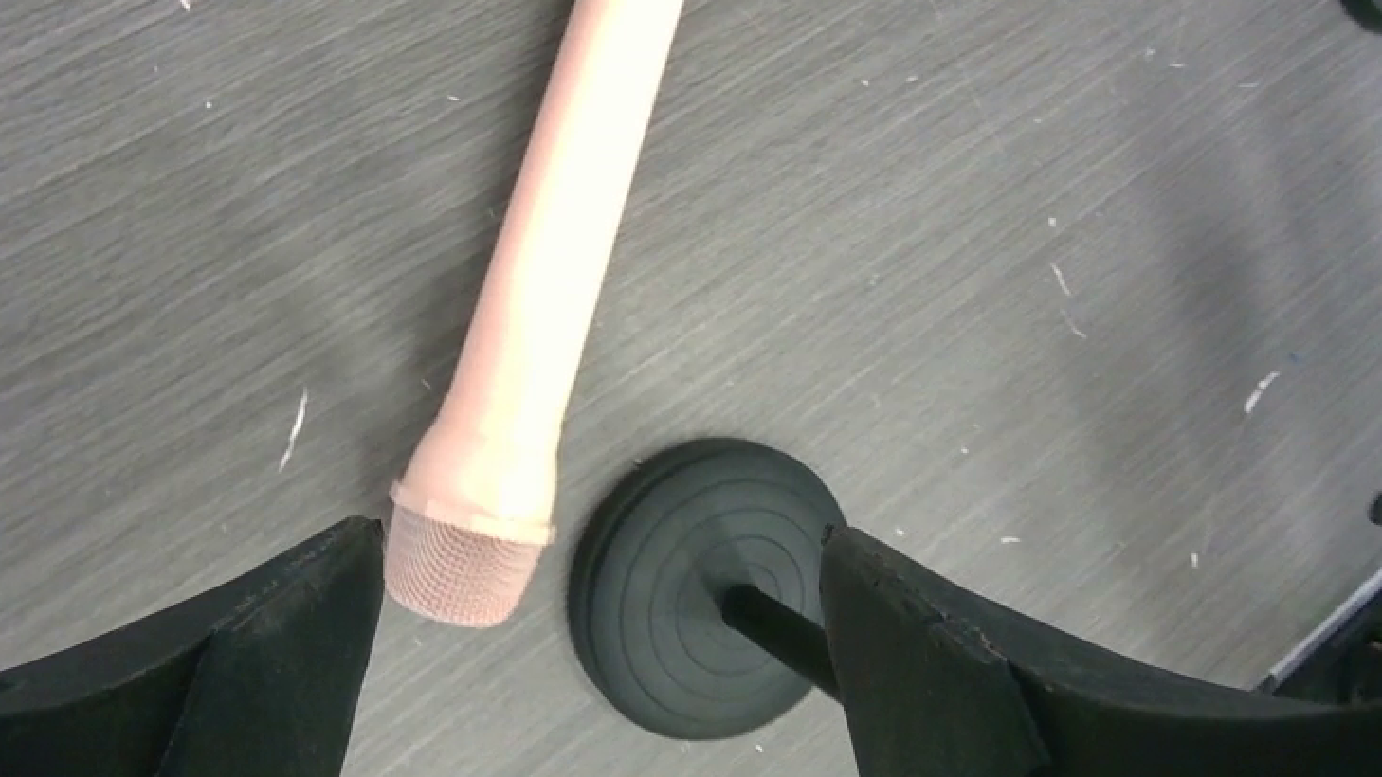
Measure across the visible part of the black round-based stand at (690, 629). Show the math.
Actual span ≈ 10.8 cm
Opposite edges: (669, 736), (728, 441)
Apparent span = √((728 - 669)² + (736 - 441)²) = 301 px
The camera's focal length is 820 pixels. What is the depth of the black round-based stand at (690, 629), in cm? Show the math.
Depth = focal length · actual span / apparent span = 820 · 10.8 / 301 = 29.4 cm
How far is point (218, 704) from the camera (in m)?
0.086
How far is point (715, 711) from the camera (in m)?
0.295
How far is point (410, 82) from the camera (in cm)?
24.6
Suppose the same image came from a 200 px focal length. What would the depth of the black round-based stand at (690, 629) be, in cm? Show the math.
Depth = focal length · actual span / apparent span = 200 · 10.8 / 301 = 7.2 cm
